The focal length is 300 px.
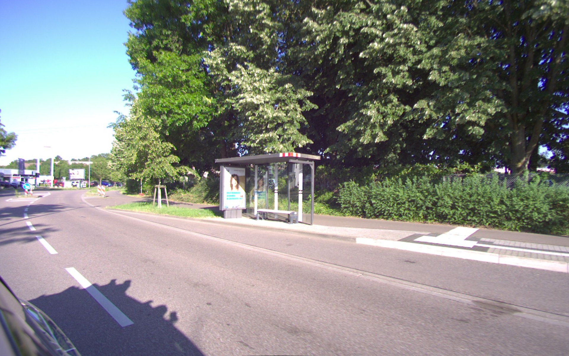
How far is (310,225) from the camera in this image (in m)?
10.9

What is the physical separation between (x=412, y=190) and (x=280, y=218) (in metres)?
5.41

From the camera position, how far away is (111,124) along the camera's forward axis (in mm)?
14793

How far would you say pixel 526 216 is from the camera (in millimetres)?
8946

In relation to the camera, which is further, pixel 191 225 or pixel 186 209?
pixel 186 209

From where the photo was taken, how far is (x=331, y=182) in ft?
59.4

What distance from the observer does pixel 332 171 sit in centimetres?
1572

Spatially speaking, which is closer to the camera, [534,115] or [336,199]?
[534,115]

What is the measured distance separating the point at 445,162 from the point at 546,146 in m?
4.02

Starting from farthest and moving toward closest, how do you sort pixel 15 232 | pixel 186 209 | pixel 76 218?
pixel 186 209 > pixel 76 218 > pixel 15 232

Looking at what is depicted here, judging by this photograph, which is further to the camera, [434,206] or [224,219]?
[224,219]

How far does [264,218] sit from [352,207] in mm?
3878

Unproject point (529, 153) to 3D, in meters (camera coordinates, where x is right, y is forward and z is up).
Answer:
(9.75, 11.55, 0.90)

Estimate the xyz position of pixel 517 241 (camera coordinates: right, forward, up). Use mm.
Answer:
(5816, 7242, -1521)

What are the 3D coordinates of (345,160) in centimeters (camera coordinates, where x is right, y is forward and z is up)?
(370, 1661, 88)

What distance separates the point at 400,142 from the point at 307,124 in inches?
195

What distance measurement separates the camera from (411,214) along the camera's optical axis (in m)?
11.2

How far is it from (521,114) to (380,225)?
714 centimetres

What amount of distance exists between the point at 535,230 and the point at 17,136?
2561 inches

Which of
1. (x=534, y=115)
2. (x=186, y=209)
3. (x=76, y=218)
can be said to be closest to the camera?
(x=534, y=115)

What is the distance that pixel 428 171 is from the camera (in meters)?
12.3

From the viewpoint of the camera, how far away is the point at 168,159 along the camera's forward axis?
639 inches

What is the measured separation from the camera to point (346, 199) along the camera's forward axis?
13041 millimetres
